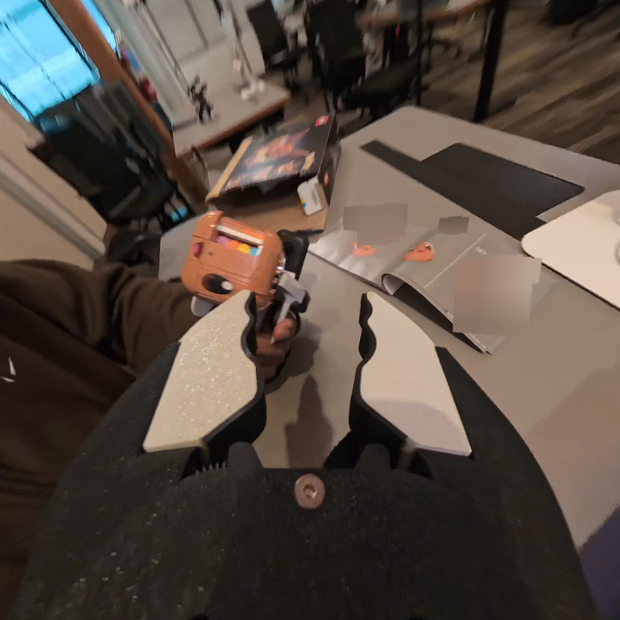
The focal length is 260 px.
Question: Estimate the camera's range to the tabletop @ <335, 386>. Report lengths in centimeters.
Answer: 31.2 centimeters

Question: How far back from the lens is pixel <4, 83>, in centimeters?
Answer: 432.6 centimeters

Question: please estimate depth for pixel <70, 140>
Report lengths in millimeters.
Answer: 1893 millimeters

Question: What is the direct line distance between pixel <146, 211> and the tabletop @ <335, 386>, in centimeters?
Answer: 227.7 centimeters

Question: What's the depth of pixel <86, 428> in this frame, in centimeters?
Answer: 28.9 centimeters

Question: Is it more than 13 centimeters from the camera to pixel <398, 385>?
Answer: nope

